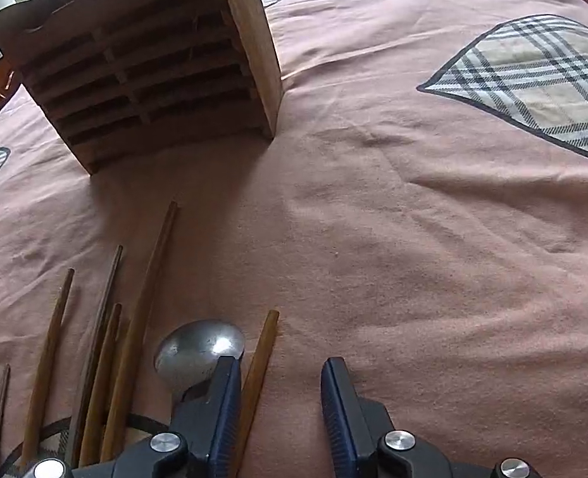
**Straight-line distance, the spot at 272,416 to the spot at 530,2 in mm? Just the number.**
416

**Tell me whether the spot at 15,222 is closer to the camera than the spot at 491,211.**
No

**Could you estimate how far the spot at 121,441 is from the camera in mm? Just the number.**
121

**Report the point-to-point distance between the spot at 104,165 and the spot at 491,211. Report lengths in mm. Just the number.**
237

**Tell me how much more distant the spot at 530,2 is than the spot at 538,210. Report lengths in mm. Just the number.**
137

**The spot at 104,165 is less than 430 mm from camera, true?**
Yes

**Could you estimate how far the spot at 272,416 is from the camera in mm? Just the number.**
118

